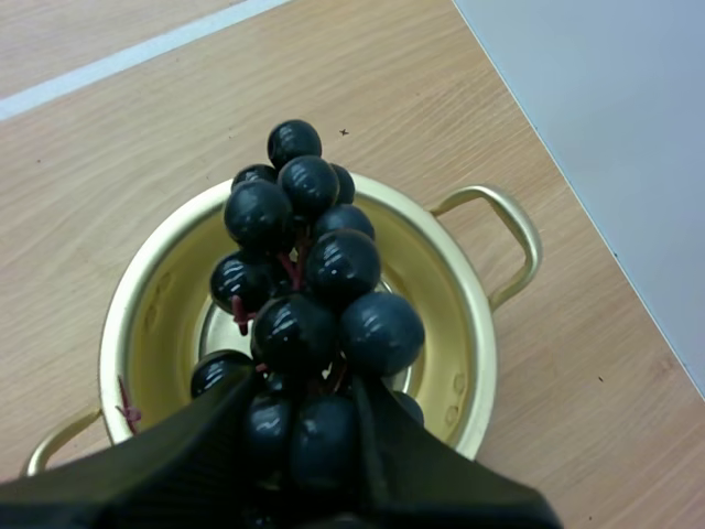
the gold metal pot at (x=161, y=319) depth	19.2 centimeters
